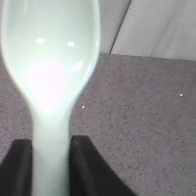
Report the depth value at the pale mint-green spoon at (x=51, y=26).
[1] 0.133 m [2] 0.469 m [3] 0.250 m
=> 1
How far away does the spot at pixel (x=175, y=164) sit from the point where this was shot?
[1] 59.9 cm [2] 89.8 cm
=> 1
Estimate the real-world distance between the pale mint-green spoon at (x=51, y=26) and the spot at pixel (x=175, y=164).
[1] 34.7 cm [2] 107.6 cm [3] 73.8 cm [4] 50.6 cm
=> 4
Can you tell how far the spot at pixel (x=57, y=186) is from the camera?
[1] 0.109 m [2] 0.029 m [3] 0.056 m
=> 1
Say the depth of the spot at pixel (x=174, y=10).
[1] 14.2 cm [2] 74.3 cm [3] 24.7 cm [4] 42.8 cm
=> 2
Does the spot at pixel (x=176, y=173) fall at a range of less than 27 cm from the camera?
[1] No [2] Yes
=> 1
